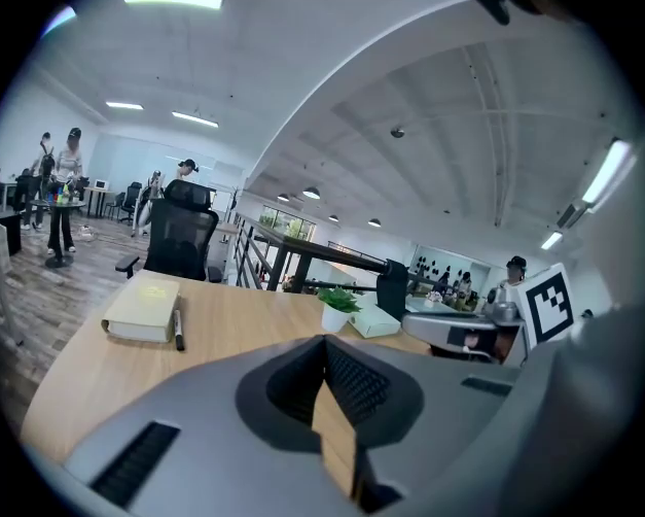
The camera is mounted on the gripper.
Which is farther out, the spot at pixel (186,205) or the spot at pixel (219,334)? the spot at pixel (186,205)
Estimate, in the real 3D scene, the distance from the spot at pixel (280,302) to the spot at pixel (219,334). No need to be exact. 0.3 metres
The spot at pixel (383,121) is less than 1 metre from camera, true? Write 1 for yes and 0 for no. 0
How far is the spot at pixel (329,229) away from the spot at pixel (459,269)? No need to be exact. 6.0 metres
What distance separates the spot at pixel (459,269) from the camera? No need to be exact. 4.8 metres
If I drew a straight line from the spot at pixel (425,262) to the spot at pixel (383,121), how long would it be? No need to be exact. 5.5 metres
